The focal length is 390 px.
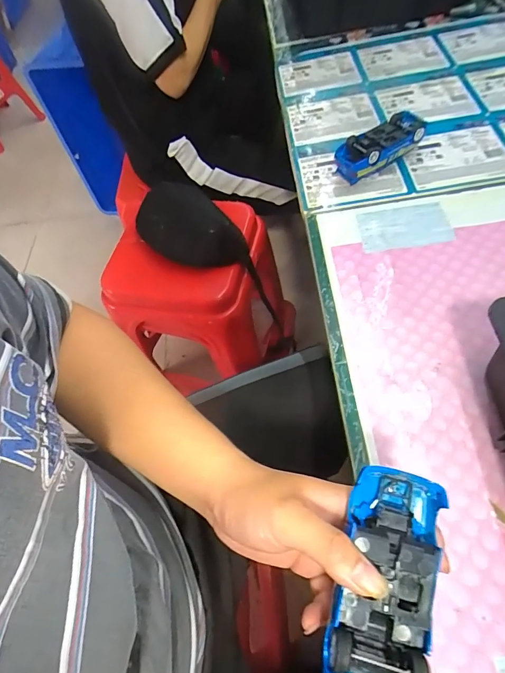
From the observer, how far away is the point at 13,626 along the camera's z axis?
0.200 m

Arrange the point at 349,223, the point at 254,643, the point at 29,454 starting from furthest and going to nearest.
the point at 254,643
the point at 349,223
the point at 29,454

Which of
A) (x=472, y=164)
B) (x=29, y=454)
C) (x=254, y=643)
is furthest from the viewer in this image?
(x=254, y=643)

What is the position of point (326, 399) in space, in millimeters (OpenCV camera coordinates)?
(93, 79, 497)

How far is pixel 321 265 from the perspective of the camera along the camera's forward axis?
490 mm

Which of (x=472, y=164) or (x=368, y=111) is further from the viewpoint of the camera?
(x=368, y=111)

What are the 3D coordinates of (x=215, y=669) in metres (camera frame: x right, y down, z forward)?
(-0.035, 0.314, 0.371)

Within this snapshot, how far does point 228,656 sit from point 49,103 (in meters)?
1.742

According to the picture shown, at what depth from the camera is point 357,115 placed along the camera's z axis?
2.168 feet

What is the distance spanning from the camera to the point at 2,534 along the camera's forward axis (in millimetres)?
190

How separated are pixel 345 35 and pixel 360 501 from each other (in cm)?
96.3

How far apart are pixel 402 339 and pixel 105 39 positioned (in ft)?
2.863

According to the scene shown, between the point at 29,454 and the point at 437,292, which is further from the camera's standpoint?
the point at 437,292

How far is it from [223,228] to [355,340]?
417 millimetres

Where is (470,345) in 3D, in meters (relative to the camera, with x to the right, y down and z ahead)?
(0.229, 0.010, 0.414)

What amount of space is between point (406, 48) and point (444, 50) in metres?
0.076

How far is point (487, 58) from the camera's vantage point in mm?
763

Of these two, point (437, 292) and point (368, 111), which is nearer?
point (437, 292)

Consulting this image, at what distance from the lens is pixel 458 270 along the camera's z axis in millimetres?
471

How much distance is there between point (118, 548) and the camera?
0.888 ft

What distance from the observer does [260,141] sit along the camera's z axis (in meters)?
1.154

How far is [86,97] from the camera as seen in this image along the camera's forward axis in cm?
127.7

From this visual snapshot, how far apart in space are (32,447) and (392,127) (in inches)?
23.83
